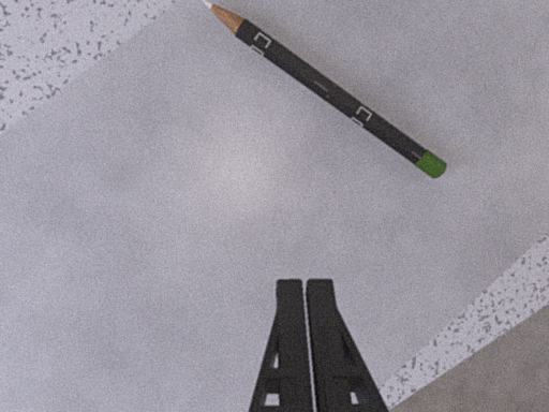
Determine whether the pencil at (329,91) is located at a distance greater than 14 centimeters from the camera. yes
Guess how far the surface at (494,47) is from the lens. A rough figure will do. 0.20 meters
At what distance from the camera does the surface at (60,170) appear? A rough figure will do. 0.17 meters
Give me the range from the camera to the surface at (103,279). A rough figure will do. 0.18 meters
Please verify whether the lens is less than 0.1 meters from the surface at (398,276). no
